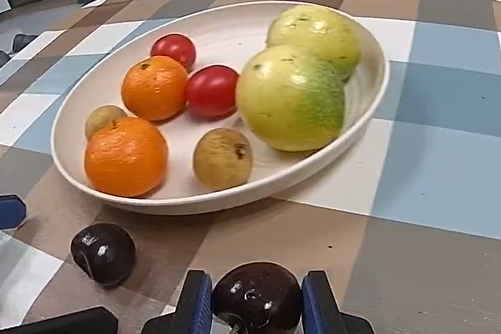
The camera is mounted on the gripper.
Suppose an object were set at the exact midpoint of the red tomato at column 210, row 87 and the green-yellow fruit at column 289, row 93. Would it show up left of the red tomato at column 210, row 87 in the image? Answer in JSON. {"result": "no"}
Going sideways from the right border of the picture to the red tomato at column 210, row 87, would the path cross the green-yellow fruit at column 289, row 93's horizontal position? Answer in JSON. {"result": "yes"}
